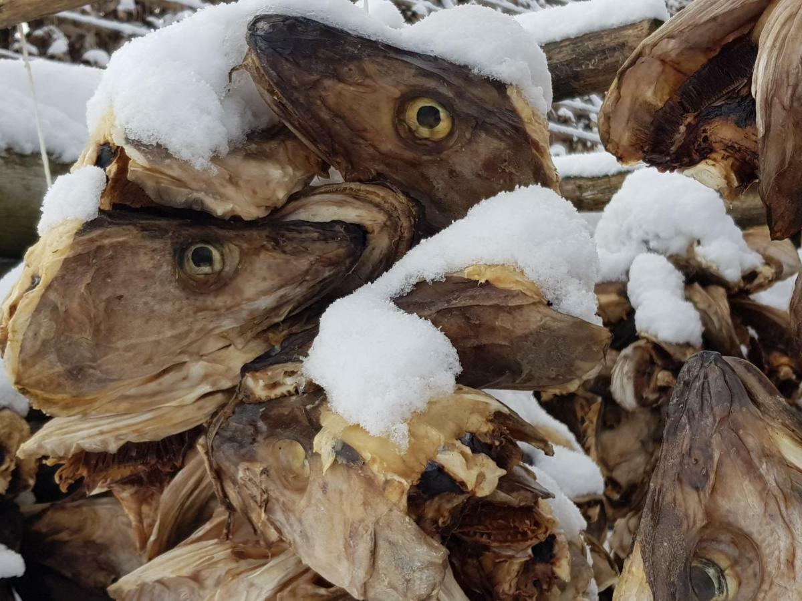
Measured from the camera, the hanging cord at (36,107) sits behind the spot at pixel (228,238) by 120 mm.
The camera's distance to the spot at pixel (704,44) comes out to 567 mm.
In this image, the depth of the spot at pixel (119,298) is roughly 598 mm.
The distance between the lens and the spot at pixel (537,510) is 662 mm.
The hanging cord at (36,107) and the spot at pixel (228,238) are 213 mm apart.
